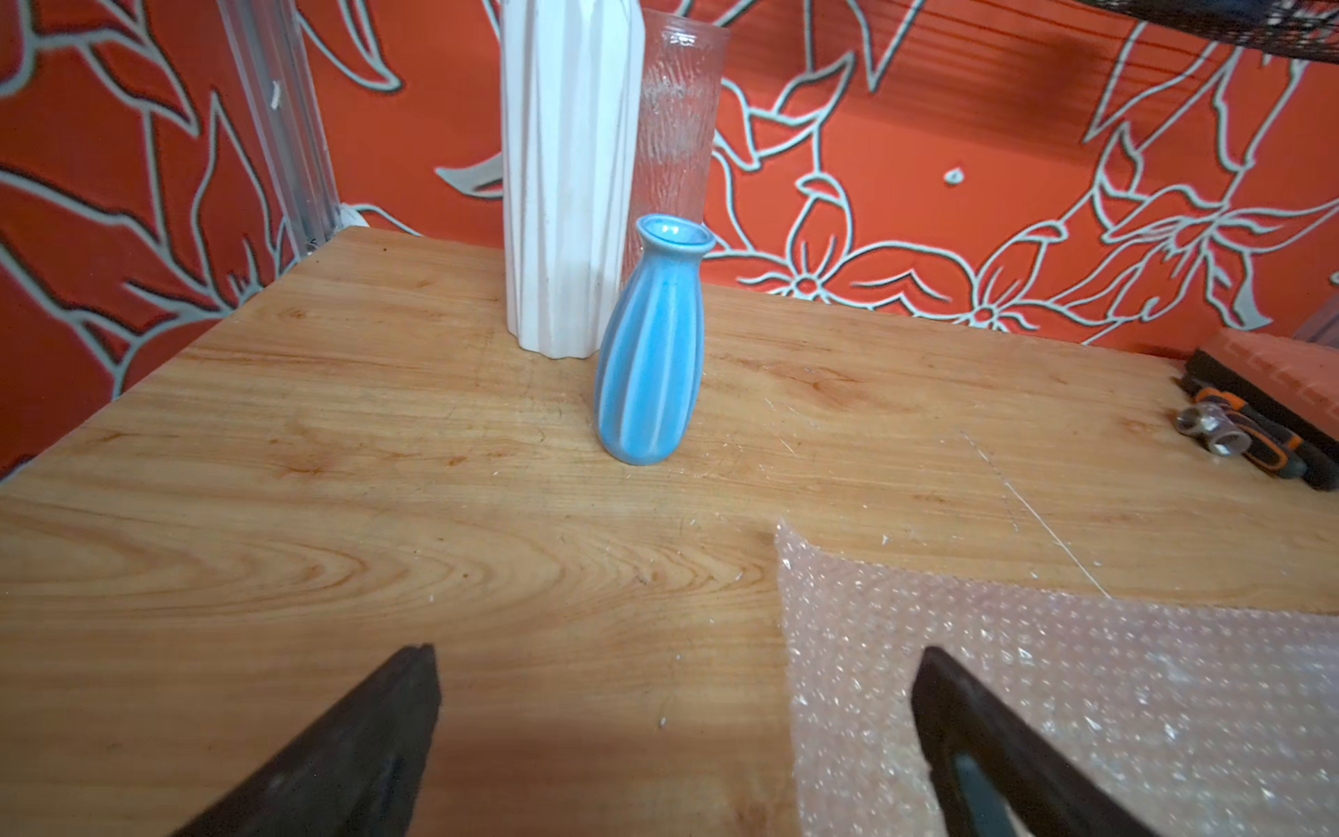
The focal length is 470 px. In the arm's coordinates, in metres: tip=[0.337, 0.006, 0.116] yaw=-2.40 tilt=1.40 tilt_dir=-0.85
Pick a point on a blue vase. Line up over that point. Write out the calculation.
Blue vase: at (648, 376)
Going straight down, the gripper lands at: (626, 827)
Gap right in the image ≈ -0.009 m (measured parallel to the ground, though from here the point appears right of the landing spot)
Gap up in the image ≈ 0.156 m
Image right, in the arm's axes = (cos(yaw), sin(yaw)) = (cos(-2.40), sin(-2.40)) = (-0.737, -0.675)
Image up, in the arm's axes = (-sin(yaw), cos(yaw)) = (0.675, -0.737)
Move = gap right × image right + gap up × image up = -0.009 × (-0.737, -0.675) + 0.156 × (0.675, -0.737) = (0.112, -0.109) m
Goal = tip + move = (0.337, 0.006) + (0.112, -0.109) = (0.449, -0.103) m
Distance to move = √(0.112² + (-0.109)²) = 0.156 m
Lined up before moving (within 0.02 m)? 0.156 ≥ 0.02, so no
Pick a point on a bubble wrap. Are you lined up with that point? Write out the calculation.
Bubble wrap: at (1188, 704)
Going straight down, the gripper lands at: (626, 827)
Gap right in the image ≈ 0.267 m
Gap up in the image ≈ 0.054 m
Image right, in the arm's axes = (cos(yaw), sin(yaw)) = (cos(-2.40), sin(-2.40)) = (-0.737, -0.675)
Image up, in the arm's axes = (-sin(yaw), cos(yaw)) = (0.675, -0.737)
Move = gap right × image right + gap up × image up = 0.267 × (-0.737, -0.675) + 0.054 × (0.675, -0.737) = (-0.160, -0.220) m
Goal = tip + move = (0.337, 0.006) + (-0.160, -0.220) = (0.177, -0.214) m
Distance to move = √((-0.160)² + (-0.220)²) = 0.272 m
Lined up (within 0.02 m)? 0.272 ≥ 0.02, so no
